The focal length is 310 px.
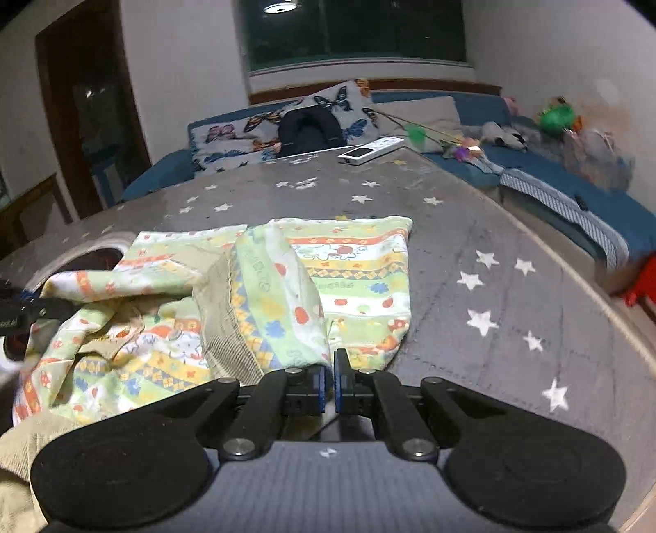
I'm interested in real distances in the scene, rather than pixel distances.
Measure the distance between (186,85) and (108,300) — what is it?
79.32 inches

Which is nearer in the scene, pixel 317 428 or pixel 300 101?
pixel 317 428

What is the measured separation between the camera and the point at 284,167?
0.52 m

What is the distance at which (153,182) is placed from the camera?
1.20m

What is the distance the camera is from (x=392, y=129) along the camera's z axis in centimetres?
165.5

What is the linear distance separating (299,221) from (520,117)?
2333mm

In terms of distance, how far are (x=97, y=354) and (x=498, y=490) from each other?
0.877ft

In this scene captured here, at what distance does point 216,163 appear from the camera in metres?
1.57

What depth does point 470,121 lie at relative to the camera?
1.71 metres

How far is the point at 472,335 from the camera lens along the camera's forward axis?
18.5 centimetres

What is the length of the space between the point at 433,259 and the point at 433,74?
8.846ft

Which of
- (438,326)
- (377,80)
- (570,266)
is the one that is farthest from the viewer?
(377,80)

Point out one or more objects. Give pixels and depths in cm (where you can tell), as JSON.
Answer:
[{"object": "garment", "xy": [349, 278], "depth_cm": 23.5}, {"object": "beige ribbed band", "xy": [230, 328]}]

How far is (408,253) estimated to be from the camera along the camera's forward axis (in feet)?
0.87

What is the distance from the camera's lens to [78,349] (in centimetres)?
18.3

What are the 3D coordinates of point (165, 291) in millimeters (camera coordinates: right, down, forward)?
(-133, 5, 221)

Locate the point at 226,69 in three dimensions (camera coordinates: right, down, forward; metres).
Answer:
(-0.671, -1.399, 1.531)

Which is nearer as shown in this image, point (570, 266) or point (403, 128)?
point (570, 266)
